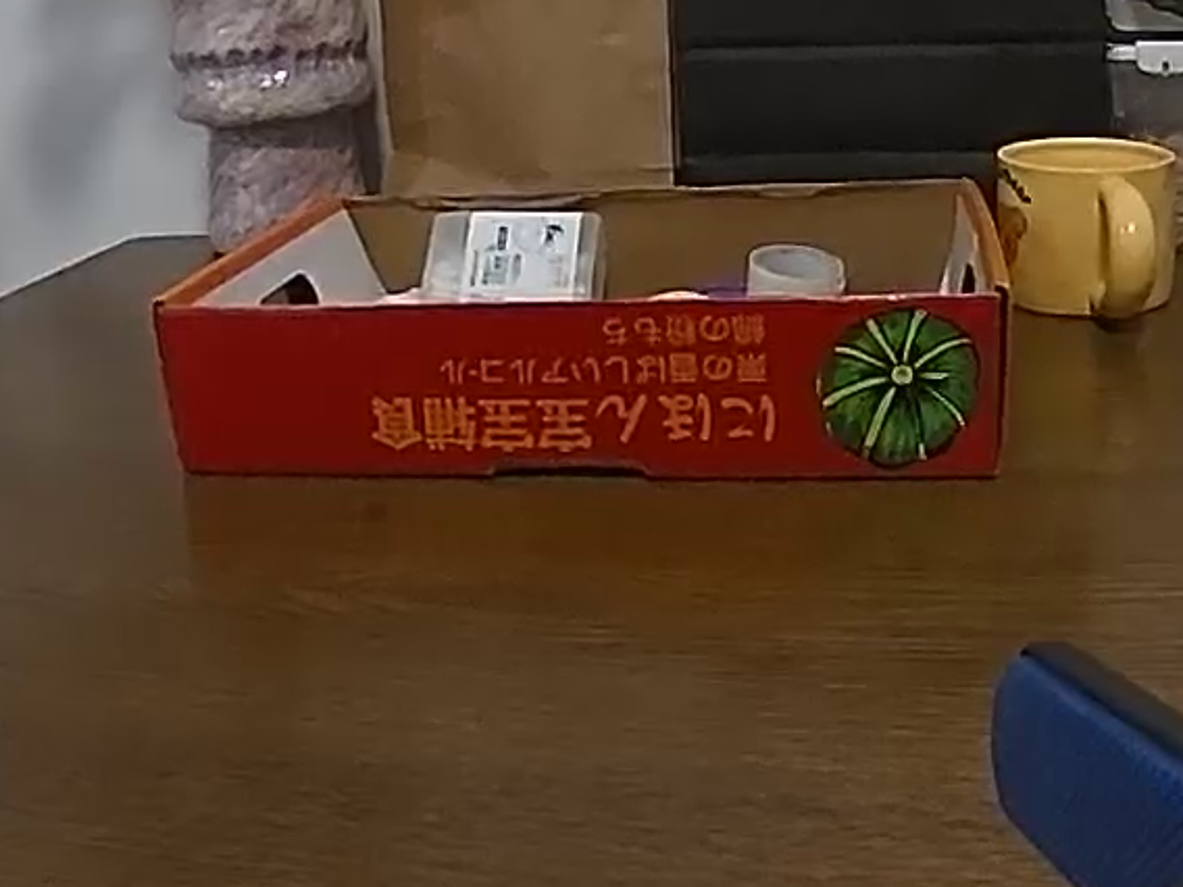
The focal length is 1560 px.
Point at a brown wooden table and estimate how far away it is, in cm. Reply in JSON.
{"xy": [494, 621], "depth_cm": 47.7}
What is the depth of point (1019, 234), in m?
0.769
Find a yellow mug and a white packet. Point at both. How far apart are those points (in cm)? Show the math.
Yellow mug: at (1088, 225), depth ≈ 73.5 cm
White packet: at (519, 257), depth ≈ 76.1 cm
Difference in the image plane ≈ 28.4 cm
Depth difference = 76.1 - 73.5 = 2.6 cm
Straight-line distance = √(difference in the image plane² + depth difference²) = √(28.4² + 2.6²) = 28.5 cm
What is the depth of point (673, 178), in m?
0.954
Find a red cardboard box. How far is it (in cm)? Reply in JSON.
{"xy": [588, 396], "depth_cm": 57.9}
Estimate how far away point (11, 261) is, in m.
1.239
